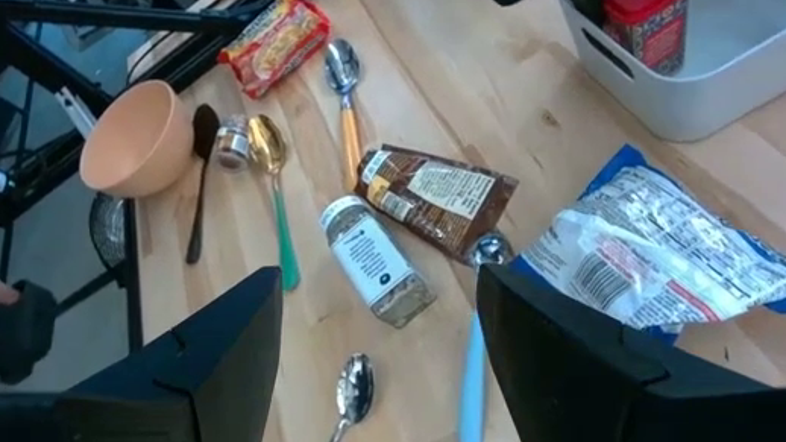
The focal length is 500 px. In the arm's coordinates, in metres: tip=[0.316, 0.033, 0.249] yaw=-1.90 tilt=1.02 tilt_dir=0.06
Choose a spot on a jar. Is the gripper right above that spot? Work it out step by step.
Jar: at (392, 287)
Spot straight below the gripper: (586, 426)
Error right in the image: about -0.101 m
Error up in the image: about 0.094 m
Image right, in the arm's axes = (cos(yaw), sin(yaw)) = (cos(-1.90), sin(-1.90)) = (-0.323, -0.946)
Image up, in the arm's axes = (-sin(yaw), cos(yaw)) = (0.946, -0.323)
Move = error right * image right + error up * image up = -0.101 * (-0.323, -0.946) + 0.094 * (0.946, -0.323) = (0.122, 0.065) m
Goal = tip + move = (0.316, 0.033) + (0.122, 0.065) = (0.438, 0.098) m
Distance to move = sqrt(0.122^2 + 0.065^2) = 0.138 m
Lined up (within 0.02 m)? 0.138 >= 0.02, so no
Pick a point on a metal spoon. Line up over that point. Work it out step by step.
Metal spoon: at (266, 143)
Spot straight below the gripper: (586, 426)
Error right in the image: about -0.241 m
Error up in the image: about 0.289 m
Image right, in the arm's axes = (cos(yaw), sin(yaw)) = (cos(-1.90), sin(-1.90)) = (-0.323, -0.946)
Image up, in the arm's axes = (-sin(yaw), cos(yaw)) = (0.946, -0.323)
Move = error right * image right + error up * image up = -0.241 * (-0.323, -0.946) + 0.289 * (0.946, -0.323) = (0.351, 0.135) m
Goal = tip + move = (0.316, 0.033) + (0.351, 0.135) = (0.667, 0.168) m
Distance to move = sqrt(0.351^2 + 0.135^2) = 0.376 m
Lined up to begin with (within 0.02 m)? 0.376 >= 0.02, so no
